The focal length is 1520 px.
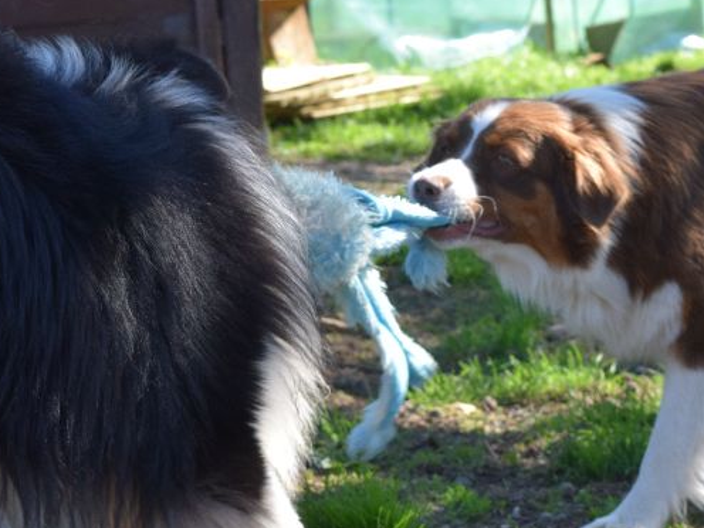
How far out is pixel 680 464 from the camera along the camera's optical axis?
387 cm

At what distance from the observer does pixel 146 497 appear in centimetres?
326

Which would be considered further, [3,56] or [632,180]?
[632,180]

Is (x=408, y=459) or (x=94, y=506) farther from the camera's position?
(x=408, y=459)

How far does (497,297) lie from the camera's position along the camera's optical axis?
18.6 feet

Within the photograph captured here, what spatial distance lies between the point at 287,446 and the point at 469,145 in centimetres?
89

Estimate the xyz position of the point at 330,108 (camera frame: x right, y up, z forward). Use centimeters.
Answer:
(-12, 88, 863)

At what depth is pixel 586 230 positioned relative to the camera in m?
3.77

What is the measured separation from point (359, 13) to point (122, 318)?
26.3 ft

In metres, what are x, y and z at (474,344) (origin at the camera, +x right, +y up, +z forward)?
(0.42, -0.27, 5.24)

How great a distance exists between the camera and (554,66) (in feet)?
33.4

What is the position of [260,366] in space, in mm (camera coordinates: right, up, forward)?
(-203, -228, 3403)

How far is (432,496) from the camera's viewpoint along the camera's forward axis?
4.22 meters

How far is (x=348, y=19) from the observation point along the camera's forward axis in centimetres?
1091

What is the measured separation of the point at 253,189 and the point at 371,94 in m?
5.39

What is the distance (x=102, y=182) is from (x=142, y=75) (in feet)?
1.62

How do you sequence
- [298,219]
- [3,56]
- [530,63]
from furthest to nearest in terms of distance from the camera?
[530,63]
[298,219]
[3,56]

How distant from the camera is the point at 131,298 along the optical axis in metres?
3.17

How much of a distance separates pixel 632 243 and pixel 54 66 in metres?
1.48

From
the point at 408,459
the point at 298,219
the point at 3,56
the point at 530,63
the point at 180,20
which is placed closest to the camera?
the point at 3,56

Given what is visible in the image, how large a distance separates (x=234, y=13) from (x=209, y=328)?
9.63 ft

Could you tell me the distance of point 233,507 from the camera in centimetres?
337

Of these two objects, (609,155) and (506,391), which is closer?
(609,155)
